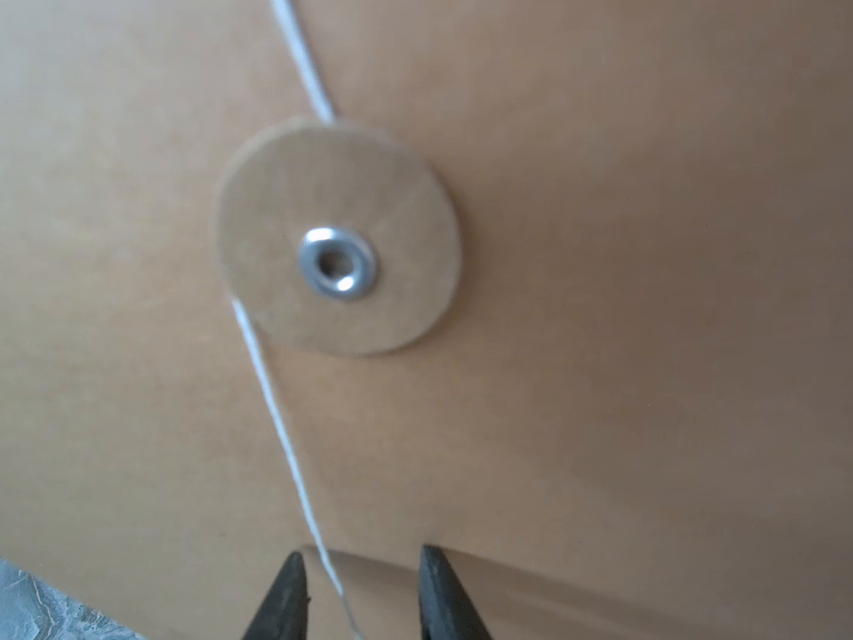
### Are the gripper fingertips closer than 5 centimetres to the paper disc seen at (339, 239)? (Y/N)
N

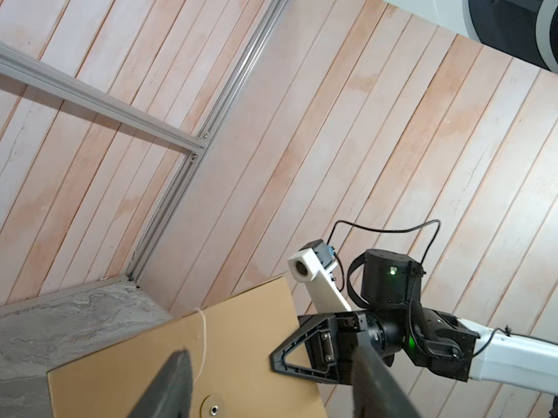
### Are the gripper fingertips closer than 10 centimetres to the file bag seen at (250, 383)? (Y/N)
N

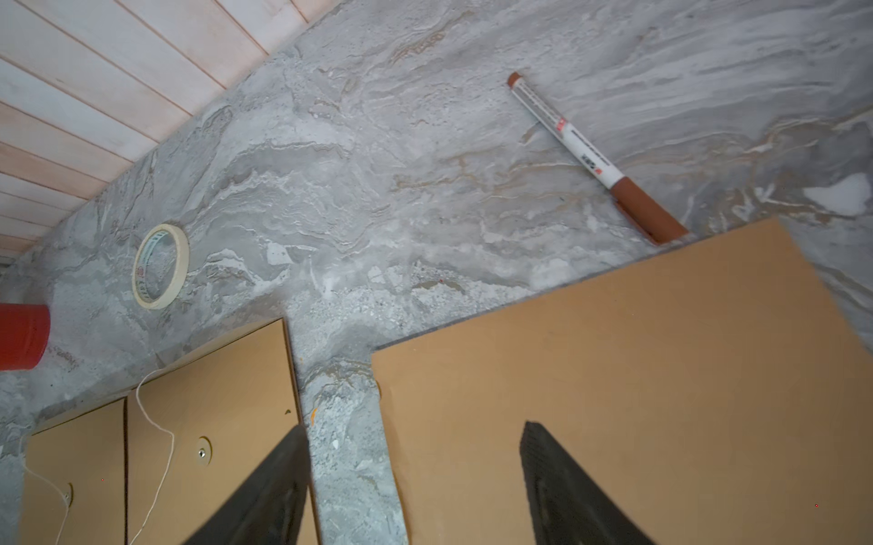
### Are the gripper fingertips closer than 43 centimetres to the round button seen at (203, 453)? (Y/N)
Y

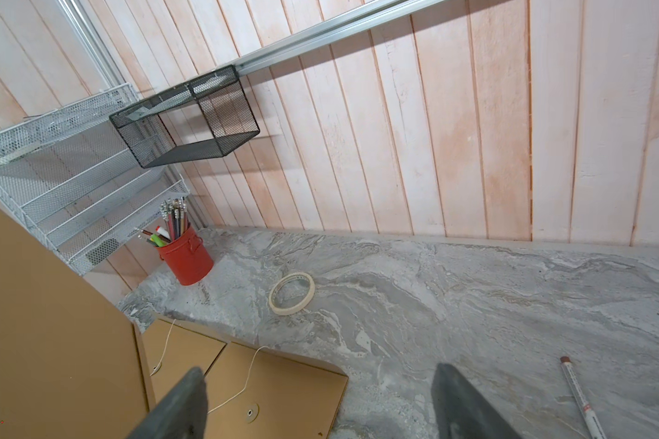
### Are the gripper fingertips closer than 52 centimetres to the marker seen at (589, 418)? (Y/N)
Y

